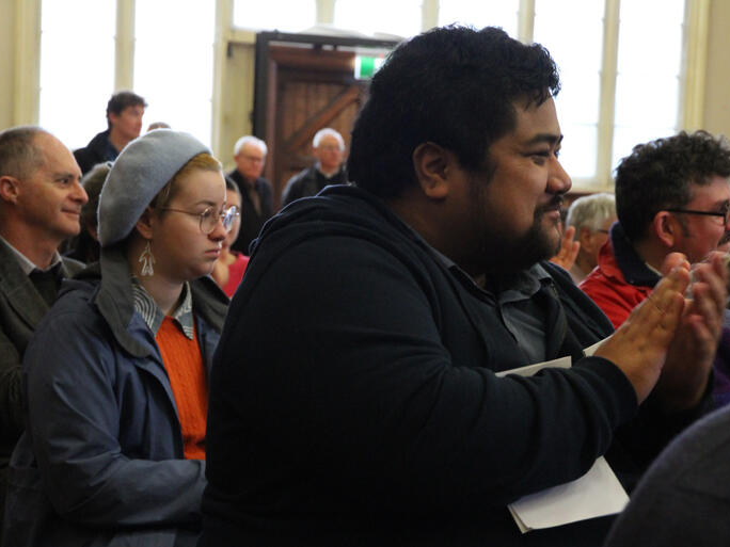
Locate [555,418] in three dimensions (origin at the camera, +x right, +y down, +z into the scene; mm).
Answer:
(231, 176, 1178)

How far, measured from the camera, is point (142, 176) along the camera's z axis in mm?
2243

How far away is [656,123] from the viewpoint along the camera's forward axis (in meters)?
10.1

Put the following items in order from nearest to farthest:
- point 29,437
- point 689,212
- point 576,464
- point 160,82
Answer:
point 576,464 < point 29,437 < point 689,212 < point 160,82

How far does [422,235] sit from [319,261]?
27cm

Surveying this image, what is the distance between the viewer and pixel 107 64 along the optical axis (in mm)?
8823

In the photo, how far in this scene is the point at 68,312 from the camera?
6.63 ft

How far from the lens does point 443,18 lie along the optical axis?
31.1 ft

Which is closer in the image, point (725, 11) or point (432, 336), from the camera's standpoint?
point (432, 336)

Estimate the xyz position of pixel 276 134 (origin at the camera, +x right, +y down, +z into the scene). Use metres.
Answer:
(-0.85, -1.33, 9.30)

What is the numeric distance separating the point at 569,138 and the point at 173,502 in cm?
865

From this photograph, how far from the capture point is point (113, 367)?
2.00 m

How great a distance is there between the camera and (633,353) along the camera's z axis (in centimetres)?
126

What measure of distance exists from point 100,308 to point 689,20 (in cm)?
925

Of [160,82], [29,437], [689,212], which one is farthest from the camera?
[160,82]

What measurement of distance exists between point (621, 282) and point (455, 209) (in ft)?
4.22

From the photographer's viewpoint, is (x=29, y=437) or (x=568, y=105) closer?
(x=29, y=437)

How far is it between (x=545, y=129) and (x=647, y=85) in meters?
9.15

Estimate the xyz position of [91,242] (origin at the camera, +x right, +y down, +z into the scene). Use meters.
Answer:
(-0.85, -0.10, 3.01)

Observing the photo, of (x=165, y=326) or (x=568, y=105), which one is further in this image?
(x=568, y=105)

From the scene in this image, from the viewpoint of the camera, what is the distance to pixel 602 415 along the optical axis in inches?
47.2

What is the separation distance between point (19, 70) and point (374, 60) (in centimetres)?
319

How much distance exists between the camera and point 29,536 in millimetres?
1929
